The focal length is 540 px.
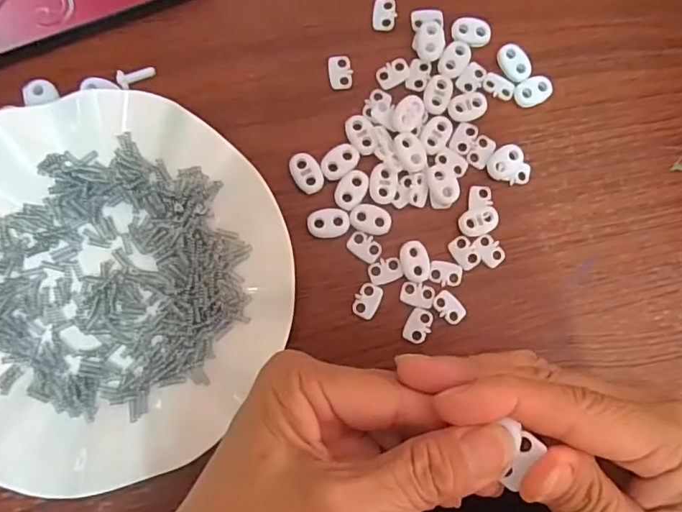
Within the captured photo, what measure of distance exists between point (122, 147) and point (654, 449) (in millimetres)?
269

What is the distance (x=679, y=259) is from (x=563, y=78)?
12.8cm

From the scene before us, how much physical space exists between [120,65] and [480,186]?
0.208 meters

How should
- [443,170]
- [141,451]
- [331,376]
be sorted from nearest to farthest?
[331,376] < [141,451] < [443,170]

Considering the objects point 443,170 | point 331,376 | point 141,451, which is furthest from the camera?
point 443,170

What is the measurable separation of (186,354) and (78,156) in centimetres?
11.4

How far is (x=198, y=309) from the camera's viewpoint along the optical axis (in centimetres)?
28.0

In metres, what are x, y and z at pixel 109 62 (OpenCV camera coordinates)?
(-0.124, -0.104, 0.301)

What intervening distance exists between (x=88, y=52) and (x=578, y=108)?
0.277 meters

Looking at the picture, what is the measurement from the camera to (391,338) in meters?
0.291

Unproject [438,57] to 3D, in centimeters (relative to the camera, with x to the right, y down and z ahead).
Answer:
(5.5, -11.3, 30.3)

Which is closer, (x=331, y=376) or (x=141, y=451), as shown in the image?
(x=331, y=376)

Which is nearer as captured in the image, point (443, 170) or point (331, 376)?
point (331, 376)

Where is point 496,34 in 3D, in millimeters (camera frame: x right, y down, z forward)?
(90, -129, 307)

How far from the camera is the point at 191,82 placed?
12.06 inches

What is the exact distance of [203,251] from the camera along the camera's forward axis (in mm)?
283

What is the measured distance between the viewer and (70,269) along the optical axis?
287 millimetres

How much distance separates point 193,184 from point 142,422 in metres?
0.121

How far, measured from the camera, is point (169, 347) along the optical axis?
0.282m

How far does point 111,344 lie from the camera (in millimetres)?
283

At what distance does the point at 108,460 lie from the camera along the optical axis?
266 mm

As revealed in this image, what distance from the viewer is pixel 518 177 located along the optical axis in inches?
11.80
